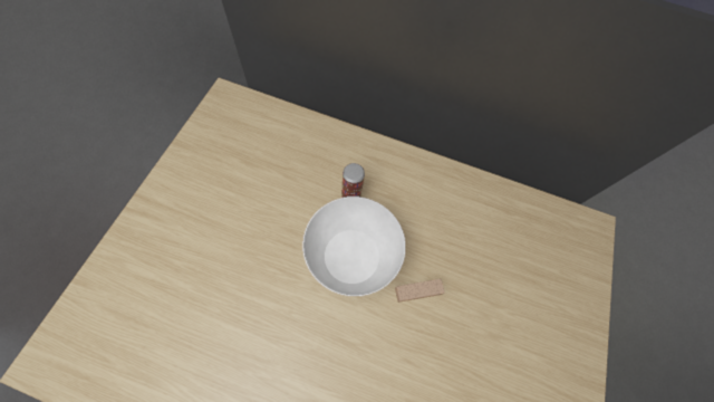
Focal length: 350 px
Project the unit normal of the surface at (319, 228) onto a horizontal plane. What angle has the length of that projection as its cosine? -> approx. 23 deg
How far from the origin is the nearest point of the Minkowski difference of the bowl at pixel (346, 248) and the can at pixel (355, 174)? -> approx. 2.8 cm
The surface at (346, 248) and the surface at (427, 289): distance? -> approx. 22.3 cm
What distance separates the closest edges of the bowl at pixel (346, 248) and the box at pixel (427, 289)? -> approx. 4.1 cm
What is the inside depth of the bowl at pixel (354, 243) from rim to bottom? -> approx. 10.8 cm
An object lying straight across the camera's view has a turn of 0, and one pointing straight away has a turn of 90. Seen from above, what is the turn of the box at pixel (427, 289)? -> approx. 10 deg
